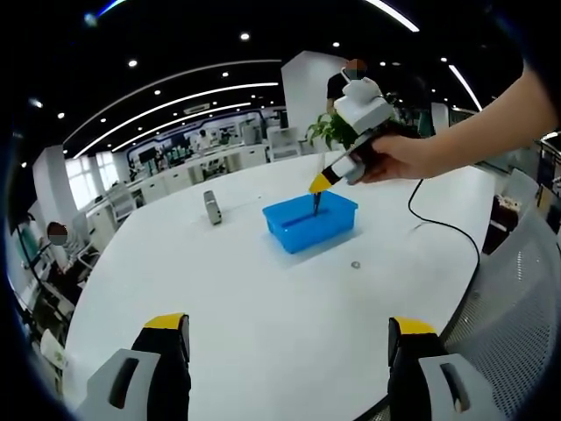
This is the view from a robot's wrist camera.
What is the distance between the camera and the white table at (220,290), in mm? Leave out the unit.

271

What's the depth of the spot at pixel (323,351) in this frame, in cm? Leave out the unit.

17.3

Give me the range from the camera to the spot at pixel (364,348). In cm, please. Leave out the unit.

16.6

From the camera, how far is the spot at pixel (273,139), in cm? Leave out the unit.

261.5

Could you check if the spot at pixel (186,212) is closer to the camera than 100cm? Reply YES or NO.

YES.

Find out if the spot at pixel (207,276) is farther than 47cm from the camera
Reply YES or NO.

NO.

